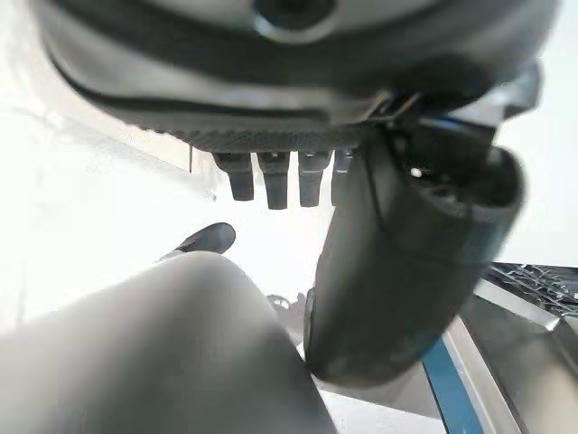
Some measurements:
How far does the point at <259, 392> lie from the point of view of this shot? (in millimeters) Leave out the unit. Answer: 70
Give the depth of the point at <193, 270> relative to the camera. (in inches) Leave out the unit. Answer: 4.2
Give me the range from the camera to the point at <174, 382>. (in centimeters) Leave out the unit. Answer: 6.5
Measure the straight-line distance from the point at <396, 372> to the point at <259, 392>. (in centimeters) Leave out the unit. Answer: 3.5
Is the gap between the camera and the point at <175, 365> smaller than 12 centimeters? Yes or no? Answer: yes
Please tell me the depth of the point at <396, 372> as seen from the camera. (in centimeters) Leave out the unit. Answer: 6.9
